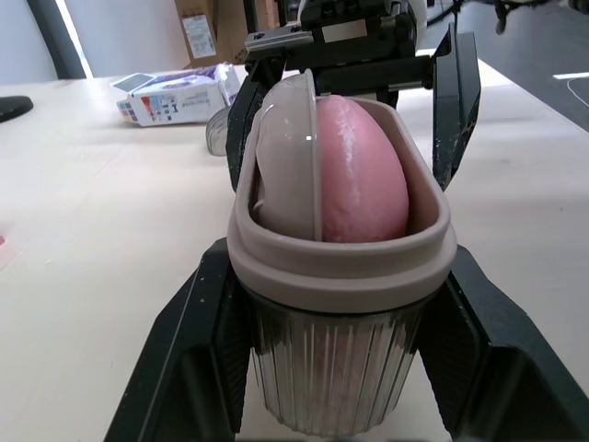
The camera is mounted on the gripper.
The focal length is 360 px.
The depth of the soap case near [336, 277] is 0.06 m.
The actual distance between the soap case near [336, 277] and point [70, 41] is close to 1.24 m.
The range from the camera to point [70, 41] is 0.99 m.
Comparing how far point [248, 65] and point [177, 122] are from the camera, the farther is point [177, 122].
The z-distance from the camera to point [311, 211] is 0.06 m.
